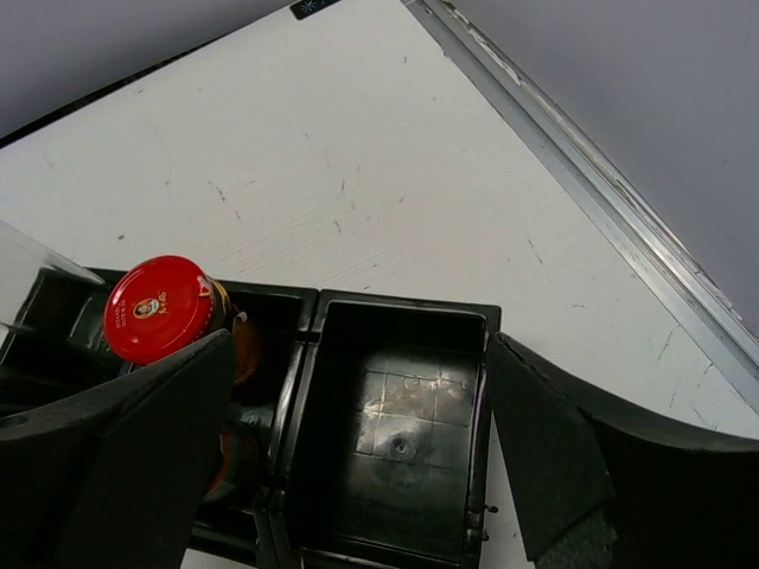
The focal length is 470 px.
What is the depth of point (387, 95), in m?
0.481
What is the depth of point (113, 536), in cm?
8.2
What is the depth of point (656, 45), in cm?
34.0
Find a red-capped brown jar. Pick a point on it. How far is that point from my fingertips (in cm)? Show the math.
Where the fingertips would meet: at (360, 343), depth: about 14.9 cm
Red-capped brown jar: at (164, 305), depth: about 25.9 cm
Ahead = object depth - fingertip depth = 25.9 - 14.9 = 11.0 cm
Right of the fingertips: about -11.4 cm
Down from the fingertips: about -0.9 cm
Total distance = sqrt(ahead^2 + right^2 + down^2) = sqrt(11.0^2 + (-11.4)^2 + (-0.9)^2) = 15.9 cm
